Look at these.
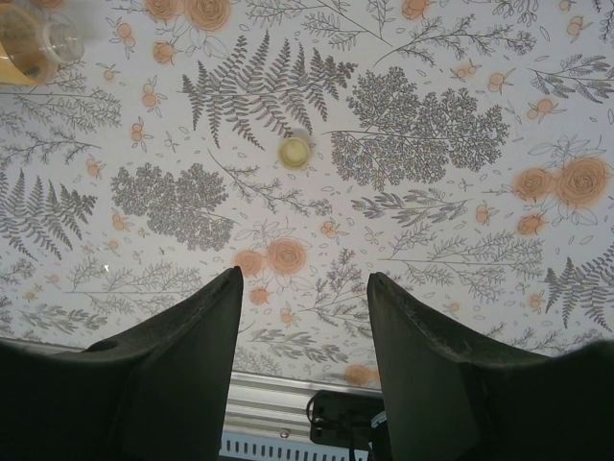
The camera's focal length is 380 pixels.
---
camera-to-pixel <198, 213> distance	38.1cm
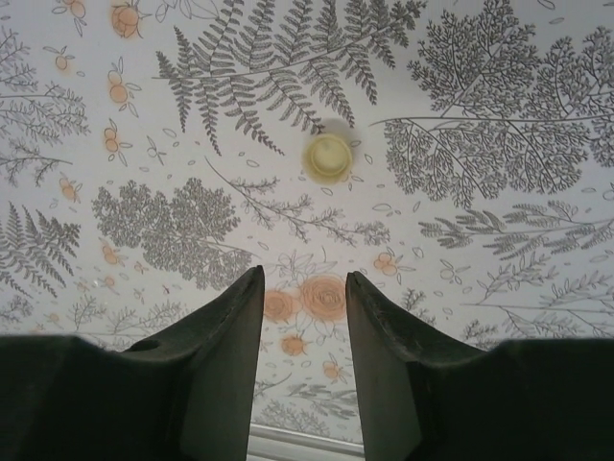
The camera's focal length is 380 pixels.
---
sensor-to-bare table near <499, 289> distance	24.3cm
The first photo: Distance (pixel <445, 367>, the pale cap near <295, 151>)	30.5cm
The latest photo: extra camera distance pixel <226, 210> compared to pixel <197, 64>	3.7cm
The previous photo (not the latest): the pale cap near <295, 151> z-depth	35.2cm
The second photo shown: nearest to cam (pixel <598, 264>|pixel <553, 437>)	Pixel <553, 437>
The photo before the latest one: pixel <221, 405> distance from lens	11.3cm
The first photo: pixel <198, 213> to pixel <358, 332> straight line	20.9cm
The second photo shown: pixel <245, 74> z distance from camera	22.3cm
